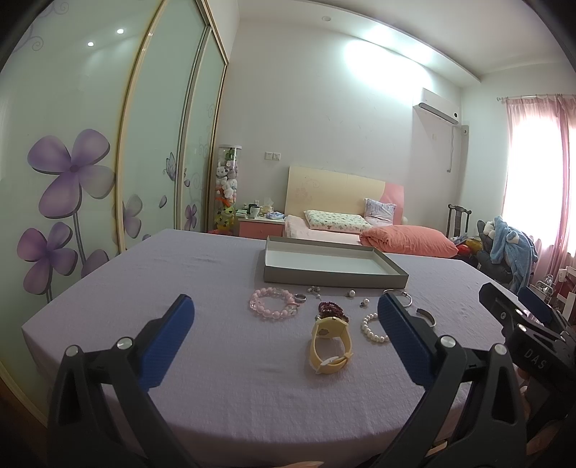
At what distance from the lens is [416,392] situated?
0.589 ft

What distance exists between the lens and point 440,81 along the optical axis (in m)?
2.160

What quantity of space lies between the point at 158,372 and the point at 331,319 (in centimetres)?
24.1

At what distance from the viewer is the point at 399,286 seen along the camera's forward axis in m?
0.452

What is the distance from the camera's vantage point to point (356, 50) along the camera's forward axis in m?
2.037

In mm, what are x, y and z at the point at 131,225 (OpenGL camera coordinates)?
(-817, 50, -954)

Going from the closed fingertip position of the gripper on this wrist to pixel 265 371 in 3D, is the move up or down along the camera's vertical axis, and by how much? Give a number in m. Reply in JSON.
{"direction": "down", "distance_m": 0.120}

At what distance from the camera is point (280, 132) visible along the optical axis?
2.307 m

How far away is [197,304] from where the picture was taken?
32.1 centimetres

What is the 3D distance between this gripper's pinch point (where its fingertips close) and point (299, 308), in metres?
0.239

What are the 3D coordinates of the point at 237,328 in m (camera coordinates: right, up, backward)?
(-0.069, -0.129, -0.284)

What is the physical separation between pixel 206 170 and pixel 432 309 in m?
2.339

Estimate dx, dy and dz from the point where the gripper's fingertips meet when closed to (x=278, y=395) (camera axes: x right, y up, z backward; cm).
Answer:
(-0.9, -13.1, -5.5)

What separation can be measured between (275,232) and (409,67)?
9.903 feet

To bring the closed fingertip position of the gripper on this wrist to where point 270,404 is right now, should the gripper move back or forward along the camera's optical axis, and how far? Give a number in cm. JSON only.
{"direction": "forward", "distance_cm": 4.3}

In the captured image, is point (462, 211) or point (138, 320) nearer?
point (138, 320)

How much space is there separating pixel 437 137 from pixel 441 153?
0.803 ft

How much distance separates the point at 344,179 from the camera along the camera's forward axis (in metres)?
2.432

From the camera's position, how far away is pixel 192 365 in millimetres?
202

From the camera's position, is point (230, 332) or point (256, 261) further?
point (256, 261)

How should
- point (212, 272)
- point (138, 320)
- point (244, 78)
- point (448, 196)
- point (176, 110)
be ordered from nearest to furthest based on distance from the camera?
point (138, 320), point (212, 272), point (176, 110), point (244, 78), point (448, 196)

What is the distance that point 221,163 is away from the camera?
7.110 feet

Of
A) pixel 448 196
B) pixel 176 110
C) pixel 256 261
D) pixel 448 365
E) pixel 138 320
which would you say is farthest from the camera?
pixel 448 196

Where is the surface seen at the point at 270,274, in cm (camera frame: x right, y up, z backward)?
(-3.3, -7.7, -42.2)

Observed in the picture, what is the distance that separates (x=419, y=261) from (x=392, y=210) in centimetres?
201.7

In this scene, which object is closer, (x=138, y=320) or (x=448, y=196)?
(x=138, y=320)

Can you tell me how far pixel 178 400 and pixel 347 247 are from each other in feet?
1.883
